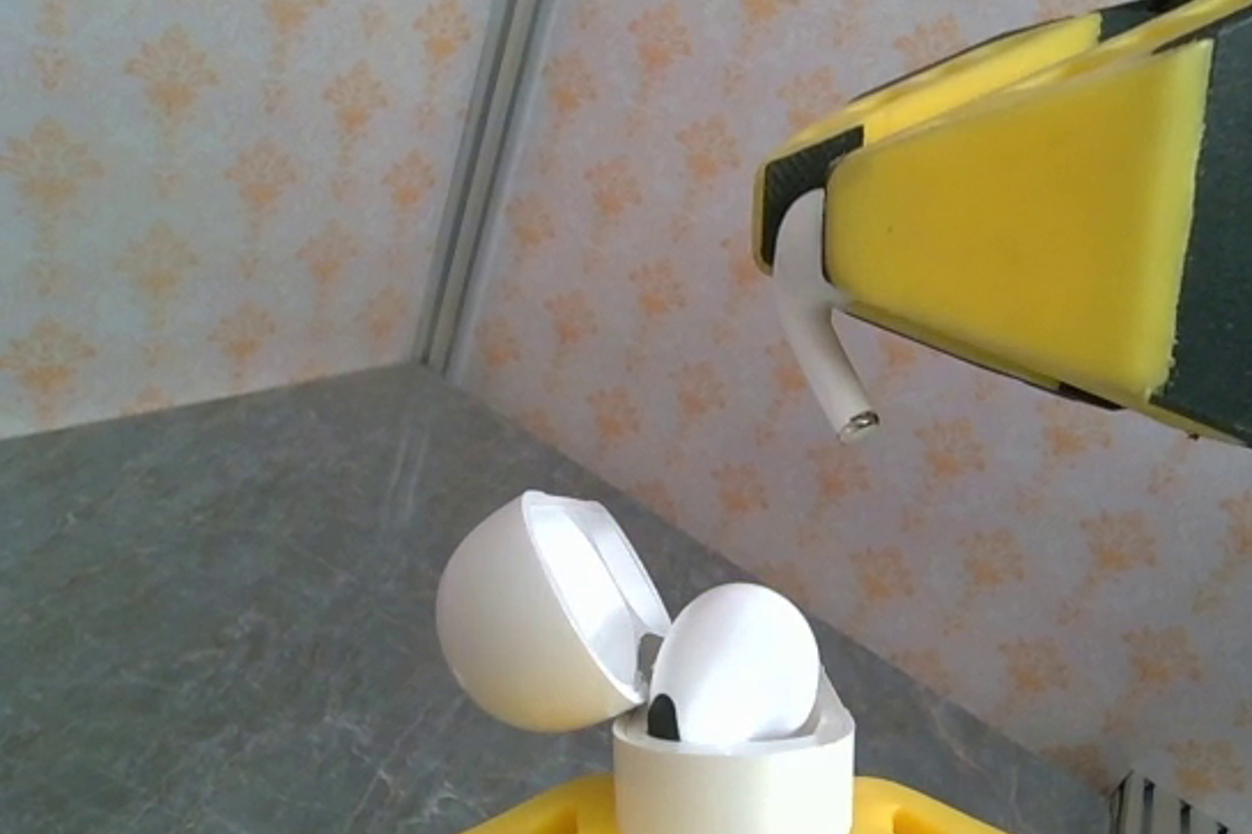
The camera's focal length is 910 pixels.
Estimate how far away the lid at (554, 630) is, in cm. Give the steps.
Physical size ≈ 2.0 cm
Edge pixels: (496, 513), (599, 721)
Size in pixels = √((599 - 496)² + (721 - 513)²) = 232 px
Depth = focal length × physical size / size in pixels = 910 × 2.0 / 232 = 7.8 cm
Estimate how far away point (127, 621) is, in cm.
47.0
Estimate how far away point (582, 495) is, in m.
0.755
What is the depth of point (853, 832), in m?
0.078
